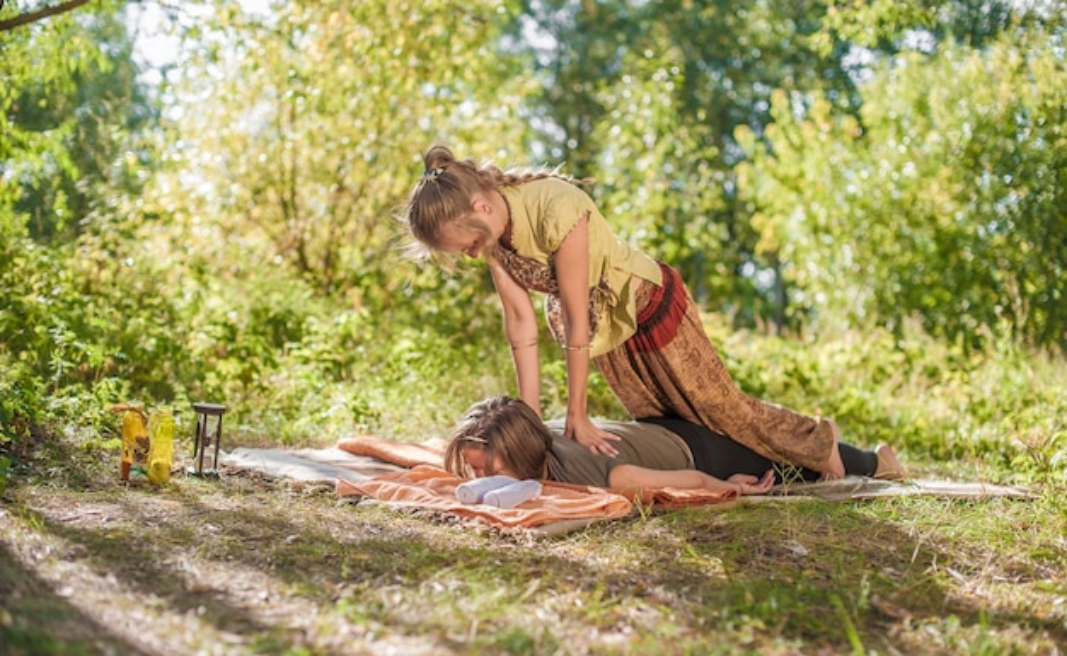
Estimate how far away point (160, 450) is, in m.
3.963
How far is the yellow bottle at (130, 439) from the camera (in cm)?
396.5
